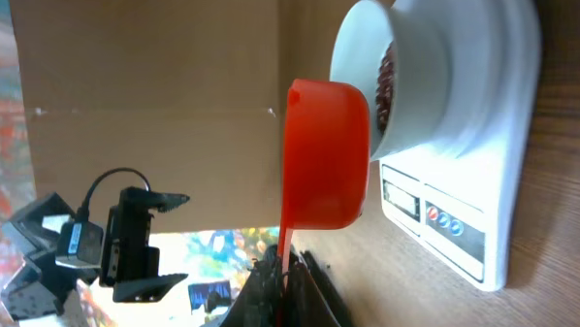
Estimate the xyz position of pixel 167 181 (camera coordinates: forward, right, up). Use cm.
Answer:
(103.0, -40.4, -6.1)

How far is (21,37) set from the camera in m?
0.884

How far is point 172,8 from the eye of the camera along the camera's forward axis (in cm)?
93.9

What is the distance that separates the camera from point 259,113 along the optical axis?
3.422ft

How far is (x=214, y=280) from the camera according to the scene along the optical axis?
2.817 m

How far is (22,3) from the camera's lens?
2.853 ft

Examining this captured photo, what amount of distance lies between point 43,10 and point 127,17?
0.739ft

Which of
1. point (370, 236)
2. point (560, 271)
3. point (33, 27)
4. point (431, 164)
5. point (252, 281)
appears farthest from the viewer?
point (33, 27)

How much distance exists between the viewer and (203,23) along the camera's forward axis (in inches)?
37.88

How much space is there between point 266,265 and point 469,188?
0.602 feet

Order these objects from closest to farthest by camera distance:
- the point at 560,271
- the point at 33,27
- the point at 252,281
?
1. the point at 252,281
2. the point at 560,271
3. the point at 33,27

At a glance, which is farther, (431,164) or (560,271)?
(431,164)

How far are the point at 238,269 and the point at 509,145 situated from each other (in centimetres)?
289.0

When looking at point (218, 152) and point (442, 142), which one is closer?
point (442, 142)

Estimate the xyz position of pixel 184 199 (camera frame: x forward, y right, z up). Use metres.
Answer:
(0.402, -0.135, -0.046)

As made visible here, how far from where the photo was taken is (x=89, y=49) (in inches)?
36.18

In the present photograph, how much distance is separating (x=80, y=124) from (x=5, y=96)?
5.367 ft

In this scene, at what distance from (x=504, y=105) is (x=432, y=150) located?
0.057 m

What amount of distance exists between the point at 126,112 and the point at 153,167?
0.190 metres

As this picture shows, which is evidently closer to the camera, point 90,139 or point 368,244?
point 368,244

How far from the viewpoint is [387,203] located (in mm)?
342

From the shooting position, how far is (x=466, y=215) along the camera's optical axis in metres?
0.224

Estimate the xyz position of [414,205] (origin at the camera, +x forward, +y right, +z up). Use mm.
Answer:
(288, 114, -38)
